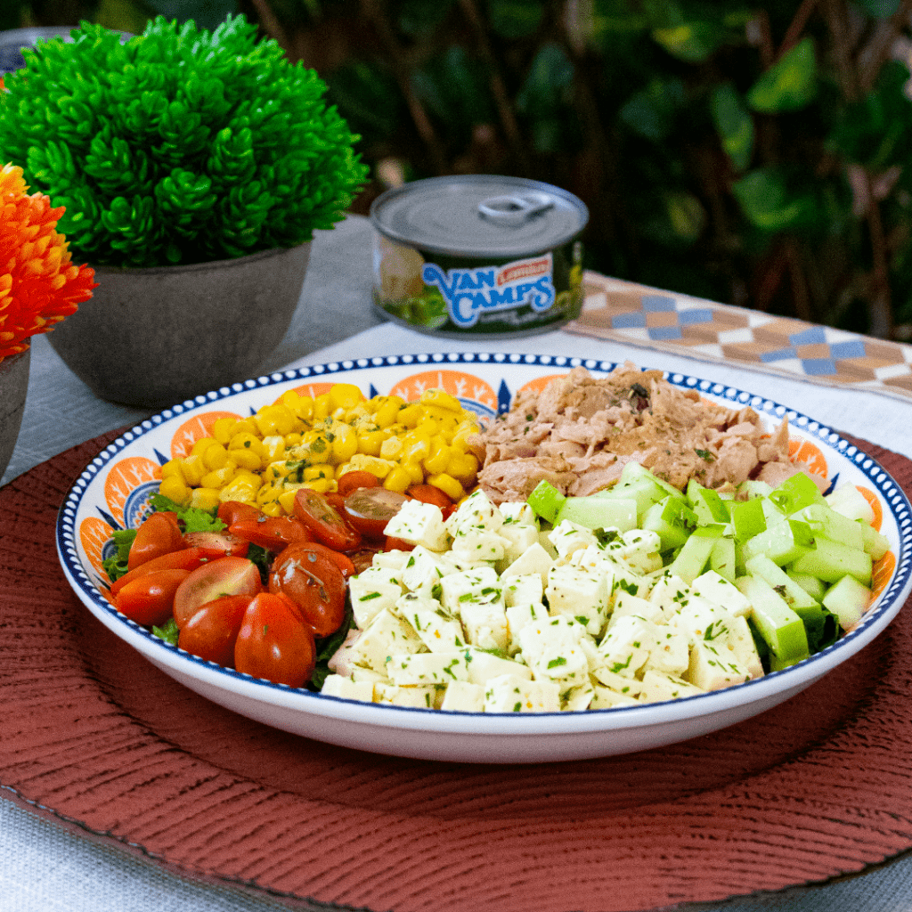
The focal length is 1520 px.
the tuna can seen at [478, 256]_width: 8.5 centimeters
closer to viewer the green apple cube seen at [775, 621] vs the metal can lid: The green apple cube
longest extent of the cherry tomato half seen at [162, 565]: 2.8 centimeters
the tuna can seen at [478, 256] z distance from camera: 59.4 centimeters
range to the cherry tomato half seen at [162, 565]: 44.0 centimeters
the metal can lid estimated length: 9.1 centimeters
